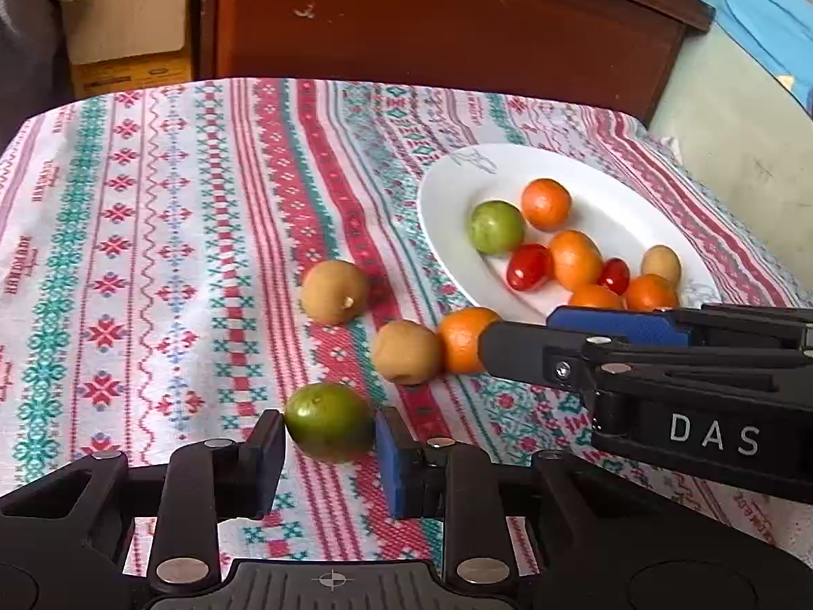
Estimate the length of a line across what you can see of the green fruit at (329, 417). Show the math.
Actual span ≈ 2.5 cm
Opposite edges: (329, 383), (329, 462)
Apparent span = 462 - 383 = 79 px
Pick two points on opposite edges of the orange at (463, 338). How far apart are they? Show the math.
Actual span ≈ 2.8 cm
Opposite edges: (454, 372), (473, 307)
Apparent span = sqrt((473 - 454)^2 + (372 - 307)^2) = 68 px
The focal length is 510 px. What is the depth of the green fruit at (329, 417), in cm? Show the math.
Distance = focal length * actual span / apparent span = 510 * 2.5 / 79 = 16.1 cm
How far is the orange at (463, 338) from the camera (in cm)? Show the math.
Distance = focal length * actual span / apparent span = 510 * 2.8 / 68 = 21.0 cm
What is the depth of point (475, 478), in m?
0.089
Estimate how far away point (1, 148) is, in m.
0.407
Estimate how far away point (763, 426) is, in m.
0.070
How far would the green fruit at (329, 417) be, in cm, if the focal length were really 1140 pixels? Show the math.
Distance = focal length * actual span / apparent span = 1140 * 2.5 / 79 = 36.1 cm
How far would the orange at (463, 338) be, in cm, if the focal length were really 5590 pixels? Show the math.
Distance = focal length * actual span / apparent span = 5590 * 2.8 / 68 = 230.2 cm
